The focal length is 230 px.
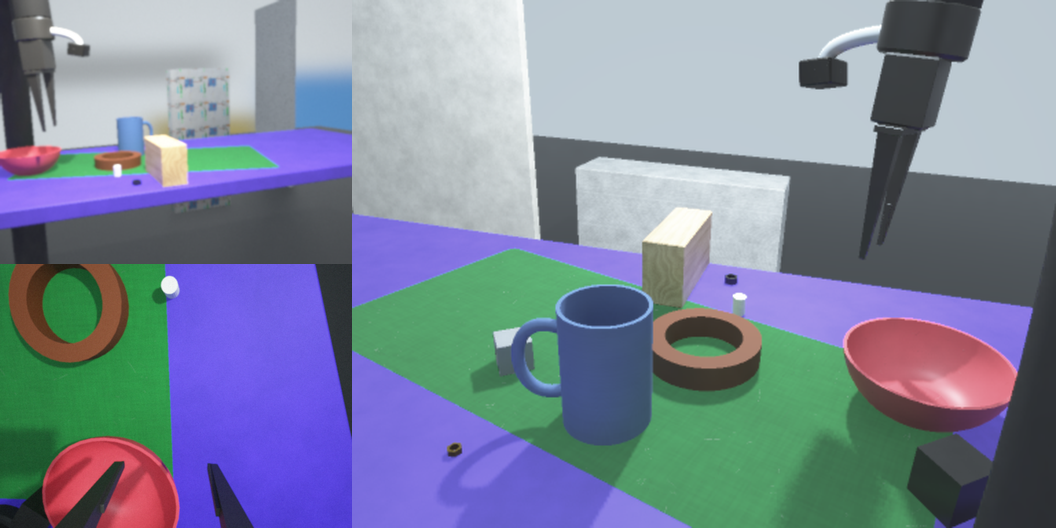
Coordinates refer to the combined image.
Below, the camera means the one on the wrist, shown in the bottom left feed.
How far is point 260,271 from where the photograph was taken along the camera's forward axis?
0.734 feet

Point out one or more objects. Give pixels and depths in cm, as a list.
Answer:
- block (31, 513): 25.7 cm
- cap (170, 287): 21.4 cm
- bowl (132, 494): 27.9 cm

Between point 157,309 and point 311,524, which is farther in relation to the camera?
point 311,524

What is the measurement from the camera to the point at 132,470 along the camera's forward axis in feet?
0.90

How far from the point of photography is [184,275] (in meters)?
0.23

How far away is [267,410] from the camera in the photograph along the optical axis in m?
0.25

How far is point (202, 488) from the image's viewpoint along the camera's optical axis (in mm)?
274

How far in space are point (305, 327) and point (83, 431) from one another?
263 mm

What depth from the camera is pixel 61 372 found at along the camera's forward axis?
0.26 m

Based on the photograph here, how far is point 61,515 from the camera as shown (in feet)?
0.83

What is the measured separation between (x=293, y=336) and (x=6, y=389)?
12.68 inches

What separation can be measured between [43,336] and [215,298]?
0.569 feet

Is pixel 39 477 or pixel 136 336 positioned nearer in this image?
pixel 136 336

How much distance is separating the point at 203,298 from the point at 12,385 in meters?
0.24

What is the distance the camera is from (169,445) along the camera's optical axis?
26.7cm

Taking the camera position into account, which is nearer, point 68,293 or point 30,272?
point 30,272

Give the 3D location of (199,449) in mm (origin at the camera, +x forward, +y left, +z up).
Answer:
(264, -26, -60)

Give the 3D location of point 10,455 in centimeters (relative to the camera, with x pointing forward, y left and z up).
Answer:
(28.9, 20.4, -7.4)
